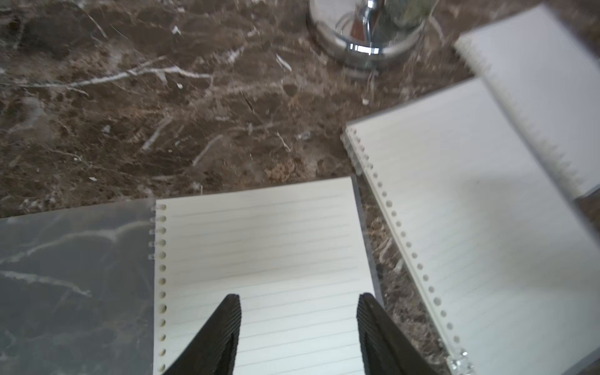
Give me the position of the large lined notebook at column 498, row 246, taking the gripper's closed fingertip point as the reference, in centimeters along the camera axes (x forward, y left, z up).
(10.1, -18.8, -0.2)
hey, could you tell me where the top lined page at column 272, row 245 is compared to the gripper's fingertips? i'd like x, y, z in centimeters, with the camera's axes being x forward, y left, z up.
(9.5, 2.3, 0.1)
